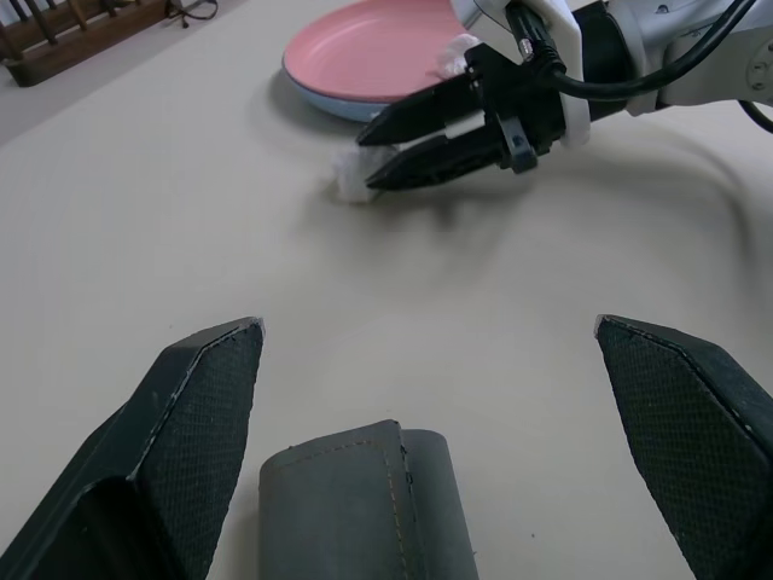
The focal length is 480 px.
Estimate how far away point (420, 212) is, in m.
0.274
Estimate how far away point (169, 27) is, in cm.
54.1
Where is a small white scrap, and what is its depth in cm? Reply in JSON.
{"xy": [355, 163], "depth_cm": 27.8}
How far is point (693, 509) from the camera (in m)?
0.070
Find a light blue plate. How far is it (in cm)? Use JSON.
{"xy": [360, 111], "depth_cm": 32.4}
